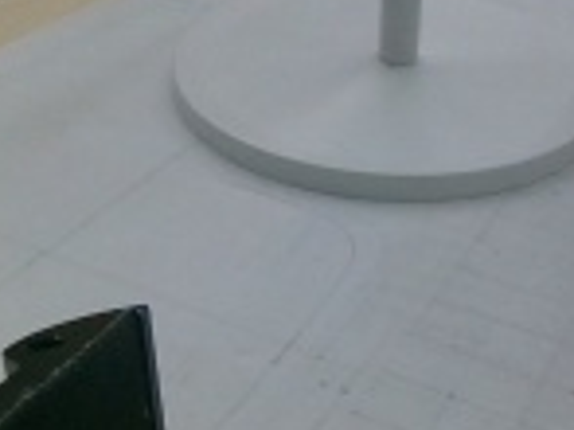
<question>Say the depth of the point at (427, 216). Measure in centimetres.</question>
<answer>33.3</answer>
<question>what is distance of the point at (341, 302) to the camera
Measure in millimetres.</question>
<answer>295</answer>
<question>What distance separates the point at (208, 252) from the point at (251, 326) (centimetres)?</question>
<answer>4.3</answer>
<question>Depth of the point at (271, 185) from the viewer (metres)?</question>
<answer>0.354</answer>
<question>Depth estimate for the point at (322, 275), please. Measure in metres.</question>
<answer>0.308</answer>
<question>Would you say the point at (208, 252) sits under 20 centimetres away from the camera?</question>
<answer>no</answer>
